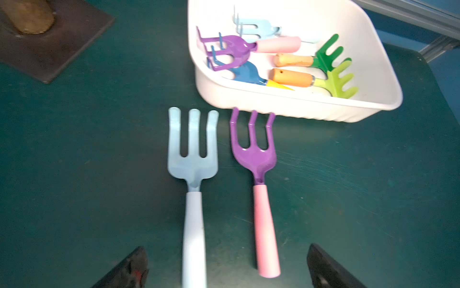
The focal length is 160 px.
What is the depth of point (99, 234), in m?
0.17
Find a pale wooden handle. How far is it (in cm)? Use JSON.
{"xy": [283, 60], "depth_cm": 28.7}
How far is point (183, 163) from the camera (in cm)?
20.8
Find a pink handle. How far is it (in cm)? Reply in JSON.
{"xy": [266, 239], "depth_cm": 19.1}
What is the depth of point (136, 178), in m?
0.20
